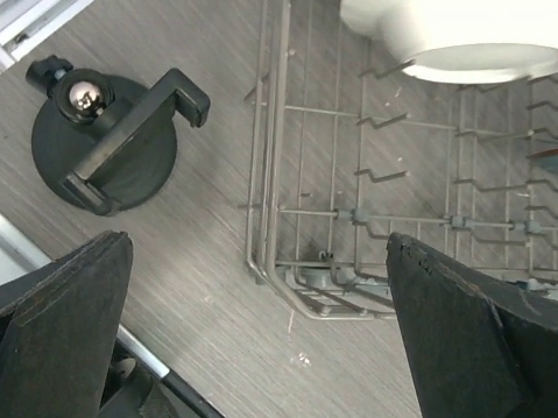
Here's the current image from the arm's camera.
Query: The white bowl at (501, 7), left or right of the fingertips, and how much? No need to be exact.
Result: 0.14 m right
Query: Moving forward 0.34 m along where it's aimed, does the hand stay short of the white bowl at (501, 7)? Reply YES or NO.
Result: NO
